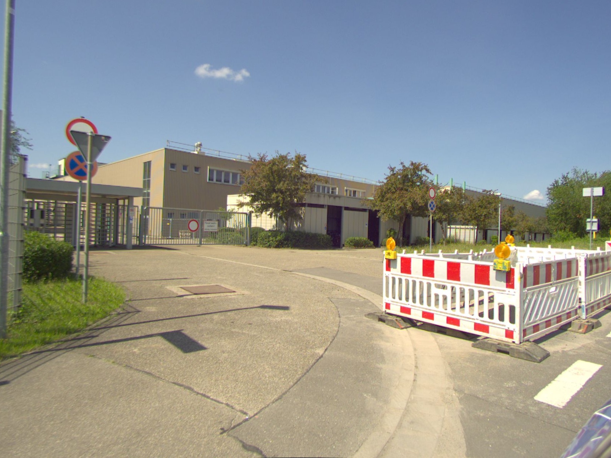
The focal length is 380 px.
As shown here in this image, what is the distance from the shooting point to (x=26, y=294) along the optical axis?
5.68 m

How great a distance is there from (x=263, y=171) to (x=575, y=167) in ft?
112

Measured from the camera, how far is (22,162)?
4.71m

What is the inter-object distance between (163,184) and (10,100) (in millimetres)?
36252

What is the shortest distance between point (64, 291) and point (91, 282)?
825mm

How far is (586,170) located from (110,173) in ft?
187

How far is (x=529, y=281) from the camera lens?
15.9 feet

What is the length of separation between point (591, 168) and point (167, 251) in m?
43.9

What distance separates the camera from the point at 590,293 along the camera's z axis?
19.8ft

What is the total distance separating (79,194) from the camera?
58.9ft

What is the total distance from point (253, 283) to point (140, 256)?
7.24 metres

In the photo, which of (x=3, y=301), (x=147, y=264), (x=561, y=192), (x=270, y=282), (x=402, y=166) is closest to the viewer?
(x=3, y=301)

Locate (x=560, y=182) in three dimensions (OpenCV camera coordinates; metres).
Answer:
(27.68, -4.84, 41.45)

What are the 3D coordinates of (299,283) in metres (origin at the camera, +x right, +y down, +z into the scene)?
(-0.15, 1.25, 9.00)

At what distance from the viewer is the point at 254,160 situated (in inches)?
914

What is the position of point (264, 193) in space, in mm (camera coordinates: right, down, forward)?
(-2578, -2162, 23995)

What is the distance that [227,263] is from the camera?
516 inches

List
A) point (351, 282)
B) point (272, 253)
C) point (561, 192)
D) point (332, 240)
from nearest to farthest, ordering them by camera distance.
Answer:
point (351, 282), point (272, 253), point (332, 240), point (561, 192)

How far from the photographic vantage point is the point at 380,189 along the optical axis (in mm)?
24326

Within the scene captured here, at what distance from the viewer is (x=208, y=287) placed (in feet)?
25.8

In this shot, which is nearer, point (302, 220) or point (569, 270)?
point (569, 270)

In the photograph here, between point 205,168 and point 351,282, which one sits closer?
point 351,282

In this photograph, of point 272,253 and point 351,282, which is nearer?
point 351,282
